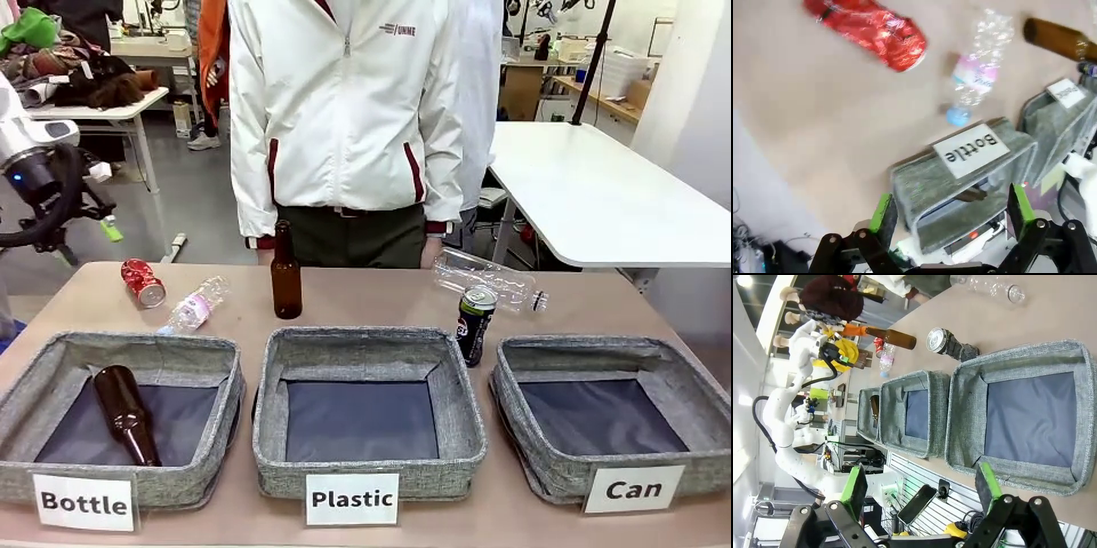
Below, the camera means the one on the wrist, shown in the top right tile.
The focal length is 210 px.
What is the depth value of the plastic bottle near column 982, row 59?
23.1 cm

What's the depth to the spot at pixel column 937, row 110?
30.5 cm

Please report the distance between the lens and the spot at pixel column 836, row 28.
15.3 cm

